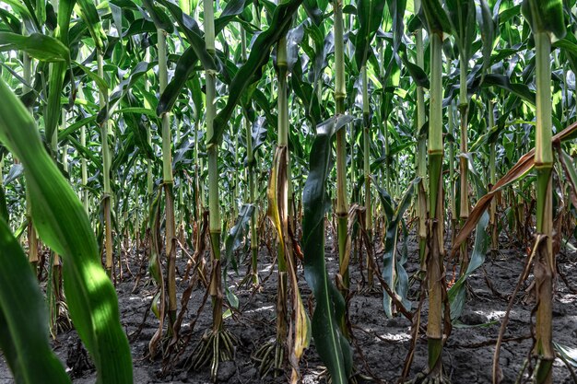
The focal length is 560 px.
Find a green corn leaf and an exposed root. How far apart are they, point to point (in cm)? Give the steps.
Green corn leaf: at (391, 250), depth ≈ 124.5 cm
Exposed root: at (213, 351), depth ≈ 133.6 cm
Offset in the image plane ≈ 47.7 cm
Depth offset = 133.6 - 124.5 = 9.1 cm
Total distance = √(offset in the image plane² + depth offset²) = √(47.7² + 9.1²) = 48.6 cm
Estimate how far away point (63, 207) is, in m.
0.614
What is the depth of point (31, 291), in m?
0.605
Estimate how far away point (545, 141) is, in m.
0.897
